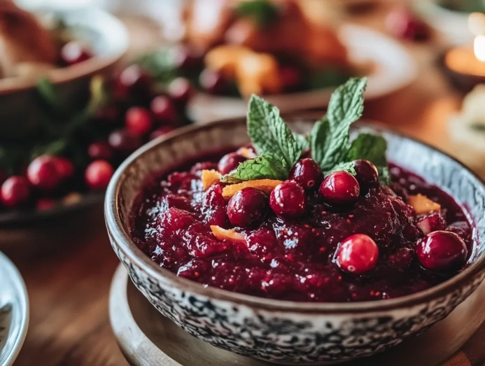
Between the greenery garnish located at <318, 139> and the red cranberry located at <442, 251>, the lens is nearest to the red cranberry.
Between point <11, 154> and the cranberry sauce, the lens is nearest to the cranberry sauce.
Between the mint leaf located at <337, 124> and point <166, 121>, the lens is nearest to the mint leaf located at <337, 124>.
